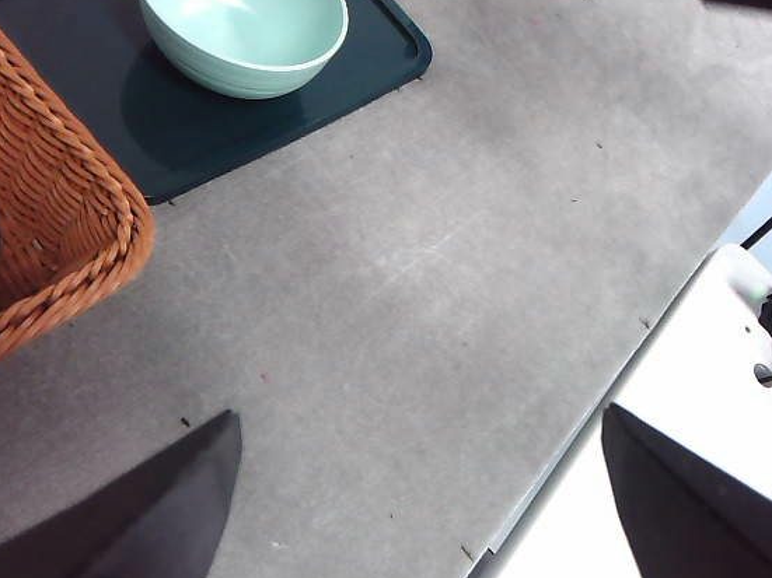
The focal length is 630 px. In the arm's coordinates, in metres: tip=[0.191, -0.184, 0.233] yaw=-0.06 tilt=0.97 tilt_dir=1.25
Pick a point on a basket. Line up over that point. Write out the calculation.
Basket: at (74, 221)
Spot straight below the gripper: (259, 573)
Error right in the image ~ -0.109 m
Error up in the image ~ 0.135 m
Image right, in the arm's axes = (cos(yaw), sin(yaw)) = (cos(-0.06), sin(-0.06)) = (0.998, -0.060)
Image up, in the arm's axes = (-sin(yaw), cos(yaw)) = (0.060, 0.998)
Move = error right * image right + error up * image up = -0.109 * (0.998, -0.060) + 0.135 * (0.060, 0.998) = (-0.101, 0.141) m
Goal = tip + move = (0.191, -0.184) + (-0.101, 0.141) = (0.090, -0.043) m
Length of the move = sqrt((-0.101)**2 + 0.141**2) = 0.173 m
Lined up before the move (within 0.02 m)? 0.173 >= 0.02, so no
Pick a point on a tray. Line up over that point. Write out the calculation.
Tray: at (175, 135)
Spot straight below the gripper: (259, 573)
Error right in the image ~ -0.083 m
Error up in the image ~ 0.226 m
Image right, in the arm's axes = (cos(yaw), sin(yaw)) = (cos(-0.06), sin(-0.06)) = (0.998, -0.060)
Image up, in the arm's axes = (-sin(yaw), cos(yaw)) = (0.060, 0.998)
Move = error right * image right + error up * image up = -0.083 * (0.998, -0.060) + 0.226 * (0.060, 0.998) = (-0.069, 0.231) m
Goal = tip + move = (0.191, -0.184) + (-0.069, 0.231) = (0.122, 0.047) m
Length of the move = sqrt((-0.069)**2 + 0.231**2) = 0.241 m
Lined up before the move (within 0.02 m)? 0.241 >= 0.02, so no
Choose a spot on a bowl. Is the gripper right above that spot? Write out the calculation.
Bowl: at (243, 11)
Spot straight below the gripper: (259, 573)
Error right in the image ~ -0.062 m
Error up in the image ~ 0.339 m
Image right, in the arm's axes = (cos(yaw), sin(yaw)) = (cos(-0.06), sin(-0.06)) = (0.998, -0.060)
Image up, in the arm's axes = (-sin(yaw), cos(yaw)) = (0.060, 0.998)
Move = error right * image right + error up * image up = -0.062 * (0.998, -0.060) + 0.339 * (0.060, 0.998) = (-0.042, 0.342) m
Goal = tip + move = (0.191, -0.184) + (-0.042, 0.342) = (0.149, 0.158) m
Length of the move = sqrt((-0.042)**2 + 0.342**2) = 0.345 m
Lined up (within 0.02 m)? 0.345 >= 0.02, so no
